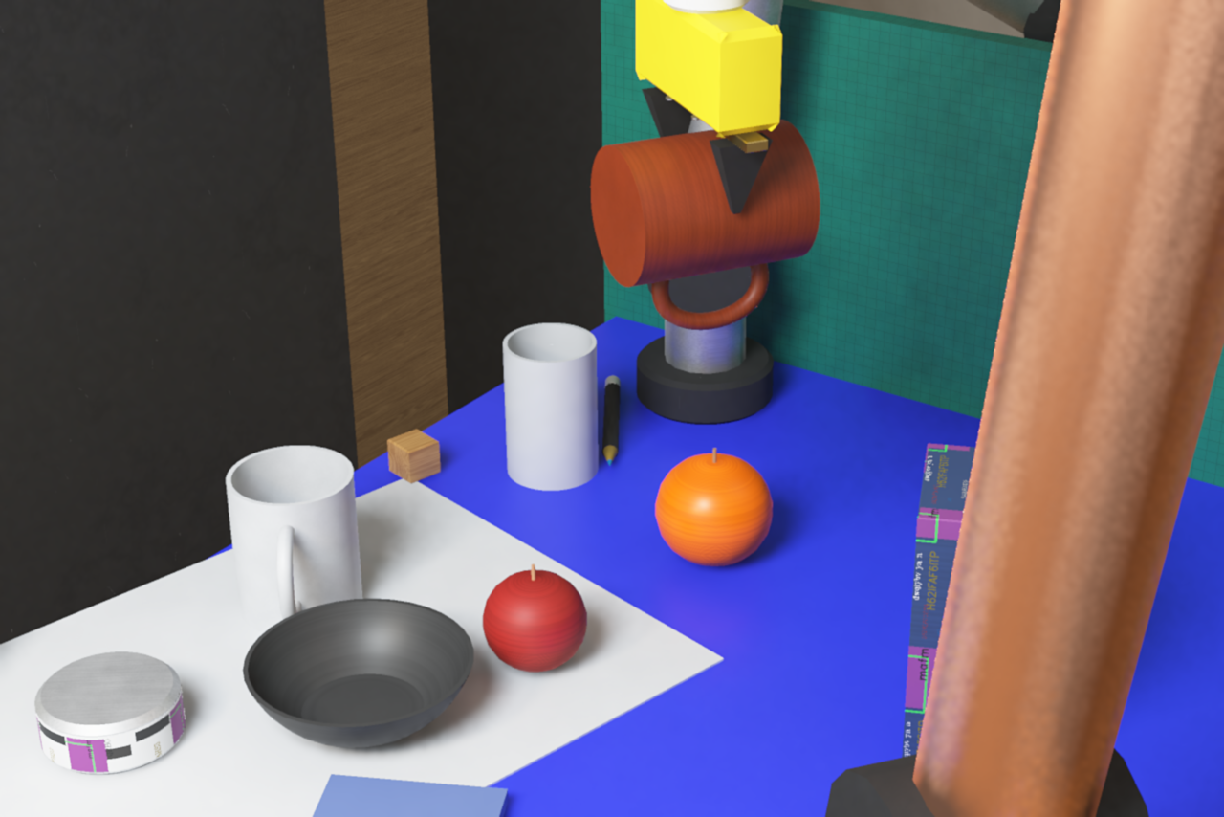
Looking through the camera, the point at [22, 571] is about 1.76 metres away.
Between the point at [400, 304] and the bowl at [359, 671], the distance is 2.66 metres.
Seen from the camera, the mug at [551, 406] lies at a depth of 1.49 metres.
In camera coordinates, the marker at [611, 418] has a depth of 1.59 metres.
Judging by eye, the bowl at [359, 671] is 1.30 metres from the camera.
From the lens, the block at [413, 455] is about 1.52 metres away.
